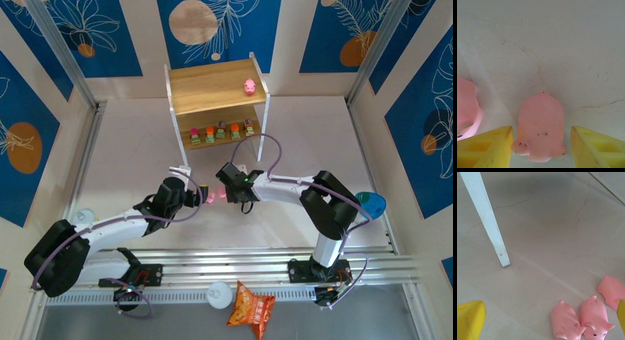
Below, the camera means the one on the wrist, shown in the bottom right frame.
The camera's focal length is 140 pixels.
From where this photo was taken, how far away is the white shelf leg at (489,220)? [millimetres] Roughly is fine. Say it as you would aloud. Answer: One hundred twenty millimetres.
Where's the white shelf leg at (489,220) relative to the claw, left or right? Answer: Left.
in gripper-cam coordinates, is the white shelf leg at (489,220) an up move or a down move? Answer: Up.
